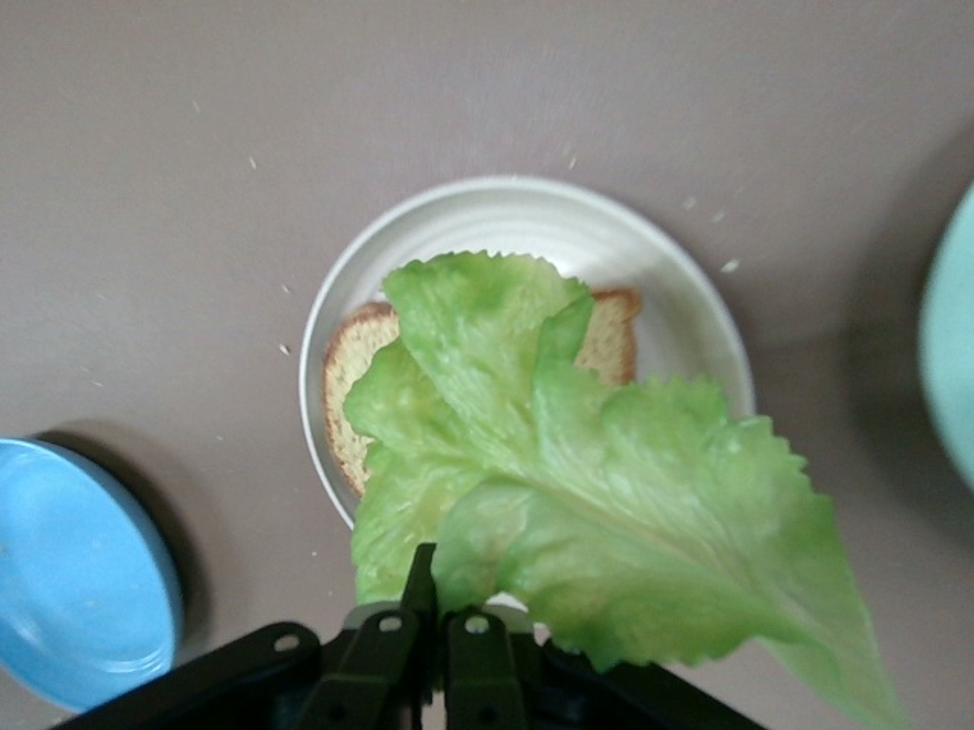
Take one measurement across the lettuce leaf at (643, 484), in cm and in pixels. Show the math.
Actual size: about 11.3 cm
Edges: (344, 400), (839, 539)
Size in the image = sqrt((839 - 344)^2 + (539 - 400)^2) = 514 px
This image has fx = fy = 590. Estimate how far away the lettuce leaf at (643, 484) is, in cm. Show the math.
Distance from the camera = focal length * actual size / size in the image = 590 * 11.3 / 514 = 13.0 cm
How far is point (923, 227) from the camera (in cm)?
21.0
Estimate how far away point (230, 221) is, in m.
0.303
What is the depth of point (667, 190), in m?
0.236
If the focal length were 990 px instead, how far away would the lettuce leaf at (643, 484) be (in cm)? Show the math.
Distance from the camera = focal length * actual size / size in the image = 990 * 11.3 / 514 = 21.8 cm
